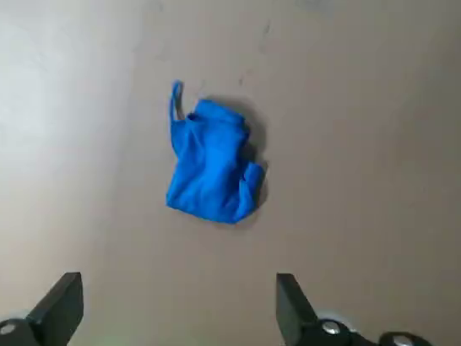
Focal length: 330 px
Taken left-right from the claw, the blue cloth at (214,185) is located 1.0 inches to the right.
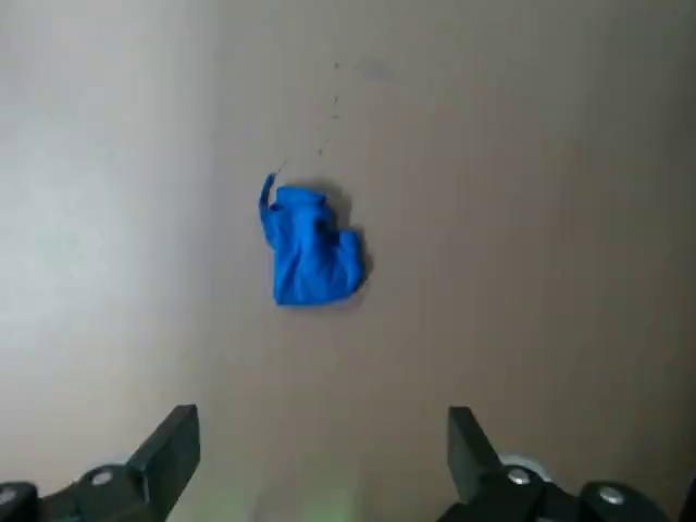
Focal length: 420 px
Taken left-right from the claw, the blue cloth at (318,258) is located 1.2 inches to the left.
